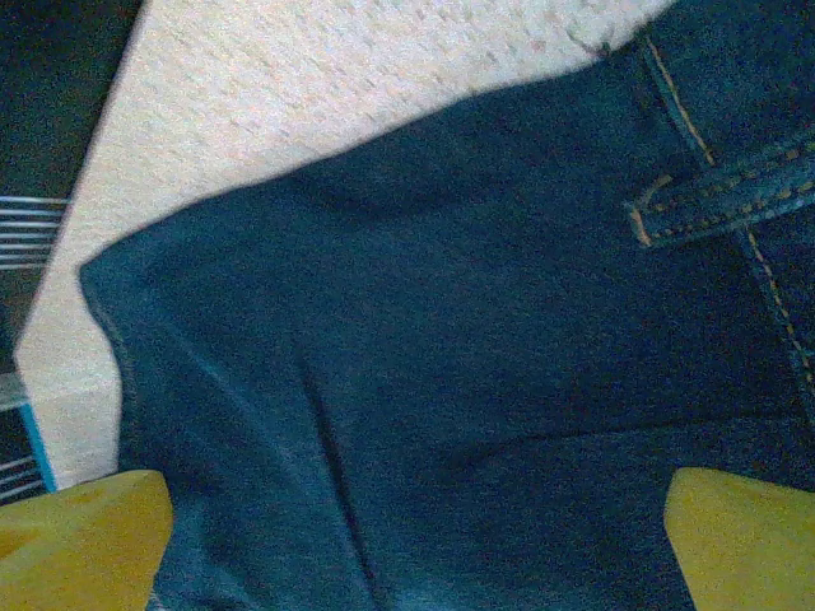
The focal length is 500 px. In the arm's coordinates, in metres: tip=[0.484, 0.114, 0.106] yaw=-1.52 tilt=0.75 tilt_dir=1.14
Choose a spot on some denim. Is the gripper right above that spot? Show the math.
Denim: pixel (425, 362)
Where the gripper would land: (587, 388)
Offset right in the image ≈ -0.060 m
Offset up in the image ≈ 0.001 m
Image right, in the arm's axes = (cos(yaw), sin(yaw)) = (cos(-1.52), sin(-1.52)) = (0.051, -0.999)
Image up, in the arm's axes = (-sin(yaw), cos(yaw)) = (0.999, 0.051)
Move = offset right × image right + offset up × image up = -0.060 × (0.051, -0.999) + 0.001 × (0.999, 0.051) = (-0.002, 0.060) m
Goal = tip + move = (0.484, 0.114) + (-0.002, 0.060) = (0.482, 0.174) m
Distance to move = √((-0.002)² + 0.060²) = 0.060 m
Lined up (within 0.02 m)? 0.060 ≥ 0.02, so no
